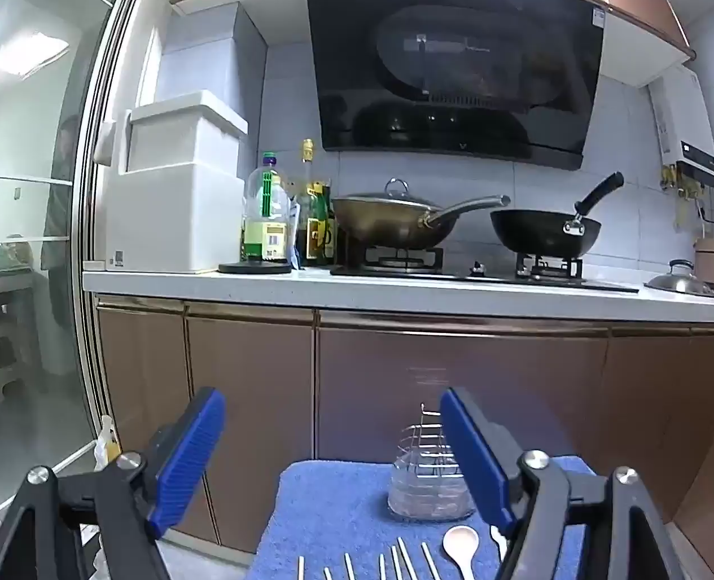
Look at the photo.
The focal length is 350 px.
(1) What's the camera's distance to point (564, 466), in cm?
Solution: In this image, the depth of point (564, 466) is roughly 53.0 centimeters.
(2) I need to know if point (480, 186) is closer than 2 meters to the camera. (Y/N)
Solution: Y
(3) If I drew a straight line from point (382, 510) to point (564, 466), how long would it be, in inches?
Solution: A straight line from point (382, 510) to point (564, 466) would be 14.8 inches long.
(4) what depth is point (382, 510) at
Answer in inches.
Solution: Point (382, 510) appears at a camera distance of 18.3 inches.
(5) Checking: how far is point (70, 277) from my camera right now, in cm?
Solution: The camera sees point (70, 277) at a depth of 74.0 centimeters.
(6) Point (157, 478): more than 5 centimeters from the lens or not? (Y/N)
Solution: Y
